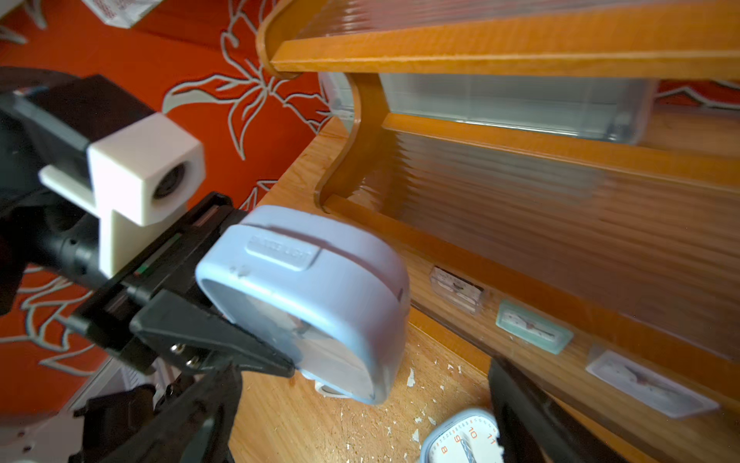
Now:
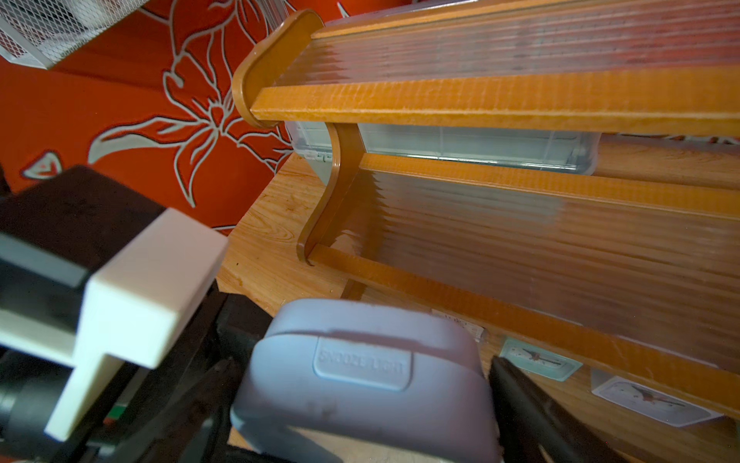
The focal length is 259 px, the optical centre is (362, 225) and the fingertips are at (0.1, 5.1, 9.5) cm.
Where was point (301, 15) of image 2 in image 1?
out of view
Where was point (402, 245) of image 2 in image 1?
[424, 208]
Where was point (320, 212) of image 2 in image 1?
[337, 164]
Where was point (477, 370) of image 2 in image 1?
[385, 280]
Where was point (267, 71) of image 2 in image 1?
[288, 25]
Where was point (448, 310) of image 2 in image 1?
[450, 268]
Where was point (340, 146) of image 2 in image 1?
[361, 102]
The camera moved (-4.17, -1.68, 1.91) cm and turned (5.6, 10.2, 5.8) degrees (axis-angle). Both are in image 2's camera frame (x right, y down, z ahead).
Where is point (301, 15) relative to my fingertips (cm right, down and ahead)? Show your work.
In image 1: out of view, so can't triangulate
Depth by eye ≈ 20.4 cm
Right of the camera ≈ -4.7 cm
Down from the camera ≈ -15.4 cm
From the fingertips = (right, down, depth) - fingertips = (-4.7, -15.4, 20.4) - (0.1, 5.1, 9.5) = (-4.8, -20.5, 10.9) cm
Between the fingers? no
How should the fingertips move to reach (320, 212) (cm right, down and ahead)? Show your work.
In image 1: (337, 164)
Lens distortion: small
With the camera's turn undone = (337, 164) rotated by (-5.6, -10.2, -5.8) degrees = (285, 194)
Disparity in x = 285 - 320 = -35 px
Pixels from centre = 285 - 362 = -77 px
Depth = (focal length × move right - pixels from centre × move ahead) / disparity = (259 × (-4.17) - (-77) × 1.91) / (-35) = (-1080.03 - (-147.07)) / (-35) = -932.96 / (-35) = 26.7 cm
Right of the camera = (x - centre x) × depth / focal length = (320 - 362) × 26.7 / 259 = -4.3 cm
Down from the camera = (y - centre y) × depth / focal length = (212 - 225) × 26.7 / 259 = -1.3 cm
From the fingertips = (right, down, depth) - fingertips = (-4.3, -1.3, 26.7) - (0.1, 5.1, 9.5) = (-4.4, -6.4, 17.2) cm
Between the fingers? no
